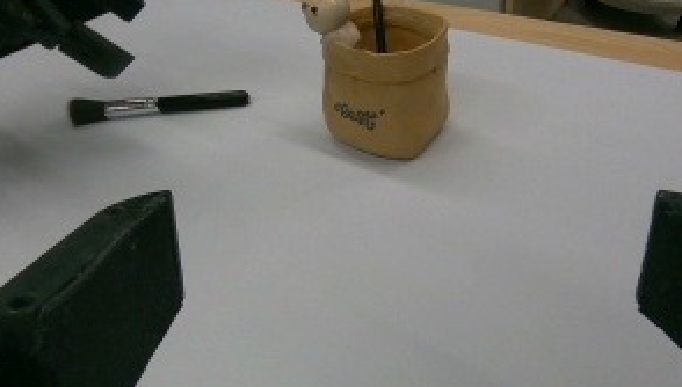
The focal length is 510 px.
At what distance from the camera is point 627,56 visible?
42.3 centimetres

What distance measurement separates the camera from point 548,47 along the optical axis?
454 mm

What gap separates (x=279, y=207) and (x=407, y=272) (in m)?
0.093

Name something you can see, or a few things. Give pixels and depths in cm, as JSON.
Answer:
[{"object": "small tan pot", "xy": [388, 82], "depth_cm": 28.8}, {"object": "tiny bear", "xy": [328, 15], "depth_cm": 28.7}]

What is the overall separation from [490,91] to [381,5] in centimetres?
11.1

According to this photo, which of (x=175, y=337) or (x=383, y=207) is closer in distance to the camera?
(x=175, y=337)

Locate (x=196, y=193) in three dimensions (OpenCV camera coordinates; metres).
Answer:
(-0.093, 0.000, 0.330)

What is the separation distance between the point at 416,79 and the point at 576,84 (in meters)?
0.155

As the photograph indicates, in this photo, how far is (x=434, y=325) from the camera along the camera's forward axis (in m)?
0.232

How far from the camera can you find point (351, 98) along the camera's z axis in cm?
30.9

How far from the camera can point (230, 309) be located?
0.257 meters

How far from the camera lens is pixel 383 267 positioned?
26.2 cm

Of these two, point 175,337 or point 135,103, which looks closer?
point 175,337

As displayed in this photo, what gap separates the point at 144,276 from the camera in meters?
0.082

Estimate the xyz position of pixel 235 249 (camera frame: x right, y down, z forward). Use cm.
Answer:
(-5.9, 3.1, 28.8)

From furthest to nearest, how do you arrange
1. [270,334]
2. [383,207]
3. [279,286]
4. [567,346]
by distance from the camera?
[383,207], [279,286], [270,334], [567,346]

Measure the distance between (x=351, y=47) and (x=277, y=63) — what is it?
0.604 feet

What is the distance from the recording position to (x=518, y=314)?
9.08 inches
